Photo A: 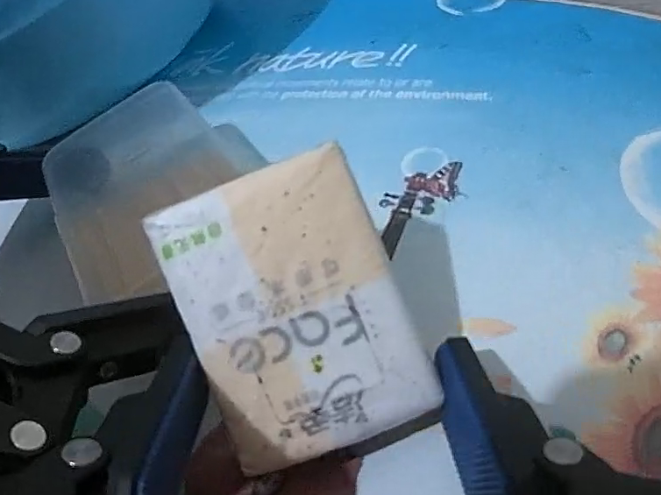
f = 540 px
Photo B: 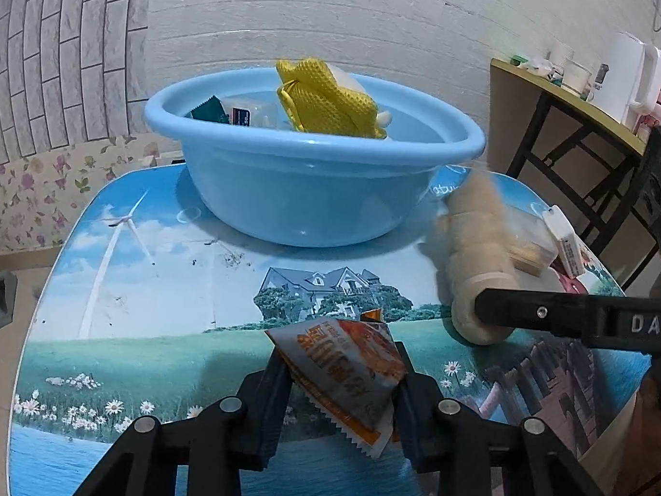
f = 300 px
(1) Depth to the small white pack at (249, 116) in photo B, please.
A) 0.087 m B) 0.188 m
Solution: B
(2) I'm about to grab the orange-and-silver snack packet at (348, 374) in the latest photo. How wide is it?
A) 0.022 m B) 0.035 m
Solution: B
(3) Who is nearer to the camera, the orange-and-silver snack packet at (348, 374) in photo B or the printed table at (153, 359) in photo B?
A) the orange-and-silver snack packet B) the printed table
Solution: A
